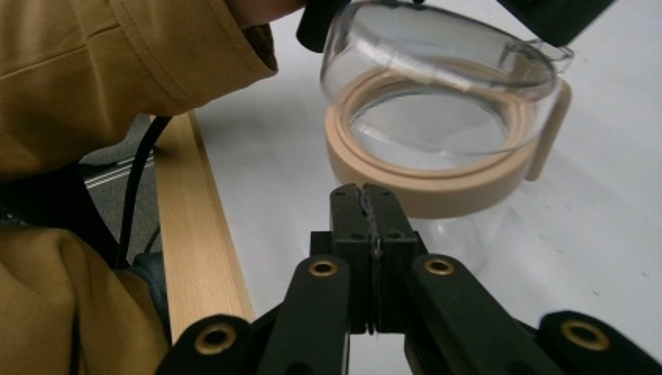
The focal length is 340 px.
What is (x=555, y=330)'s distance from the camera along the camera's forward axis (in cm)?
5.4

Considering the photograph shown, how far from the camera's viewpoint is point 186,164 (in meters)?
0.279

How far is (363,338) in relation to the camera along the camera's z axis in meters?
0.173

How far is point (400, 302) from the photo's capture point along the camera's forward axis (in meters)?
0.078

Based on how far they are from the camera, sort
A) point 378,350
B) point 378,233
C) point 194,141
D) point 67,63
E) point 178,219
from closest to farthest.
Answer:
point 378,233 < point 378,350 < point 67,63 < point 178,219 < point 194,141

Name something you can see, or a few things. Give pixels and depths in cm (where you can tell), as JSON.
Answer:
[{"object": "tan sleeve", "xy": [117, 63], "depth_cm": 19.4}, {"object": "beige ring", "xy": [445, 183]}]

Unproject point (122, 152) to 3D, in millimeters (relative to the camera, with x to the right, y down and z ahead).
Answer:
(-769, -134, 1251)

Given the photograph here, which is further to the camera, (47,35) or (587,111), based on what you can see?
(587,111)

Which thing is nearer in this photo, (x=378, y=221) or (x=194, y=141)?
(x=378, y=221)

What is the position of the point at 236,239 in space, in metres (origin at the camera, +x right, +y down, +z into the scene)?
(-0.060, 0.033, 0.217)

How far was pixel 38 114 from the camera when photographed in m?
0.205

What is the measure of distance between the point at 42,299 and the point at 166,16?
177mm

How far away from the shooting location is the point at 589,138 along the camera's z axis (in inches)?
9.24

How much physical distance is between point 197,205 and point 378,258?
20.3 cm

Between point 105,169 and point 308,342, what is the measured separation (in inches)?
55.14

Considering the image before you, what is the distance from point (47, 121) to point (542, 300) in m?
0.304

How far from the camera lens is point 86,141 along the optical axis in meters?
0.234

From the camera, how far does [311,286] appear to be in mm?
65
